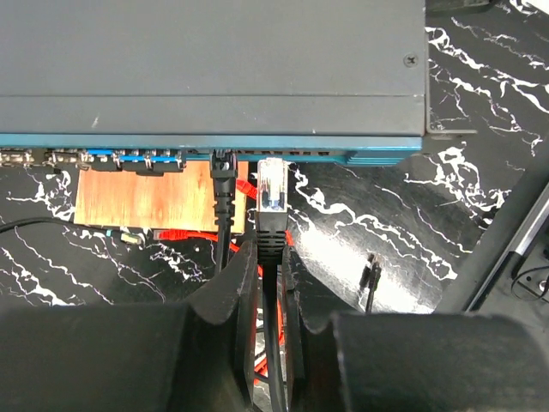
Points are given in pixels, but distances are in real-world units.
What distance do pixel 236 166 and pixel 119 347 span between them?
0.13 metres

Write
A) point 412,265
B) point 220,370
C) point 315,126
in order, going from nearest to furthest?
point 220,370, point 315,126, point 412,265

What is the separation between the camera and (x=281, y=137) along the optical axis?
0.14 m

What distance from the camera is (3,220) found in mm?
448

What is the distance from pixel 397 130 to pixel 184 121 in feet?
0.28

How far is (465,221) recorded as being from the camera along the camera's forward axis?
429mm

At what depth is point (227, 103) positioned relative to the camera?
0.445 feet

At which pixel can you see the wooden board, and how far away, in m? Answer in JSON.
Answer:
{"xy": [147, 196], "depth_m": 0.434}

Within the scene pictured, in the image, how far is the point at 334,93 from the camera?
13.3 cm

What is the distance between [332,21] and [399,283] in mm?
360

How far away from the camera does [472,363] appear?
0.102ft

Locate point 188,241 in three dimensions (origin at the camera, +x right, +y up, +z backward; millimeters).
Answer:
(-114, -42, -437)

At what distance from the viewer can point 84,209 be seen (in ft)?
1.43

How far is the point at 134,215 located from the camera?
0.43 metres

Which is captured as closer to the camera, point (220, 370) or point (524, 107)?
point (220, 370)

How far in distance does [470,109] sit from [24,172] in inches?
24.10

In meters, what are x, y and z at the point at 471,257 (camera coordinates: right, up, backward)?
(0.252, -0.062, -0.427)

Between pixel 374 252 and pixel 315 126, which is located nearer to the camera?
pixel 315 126
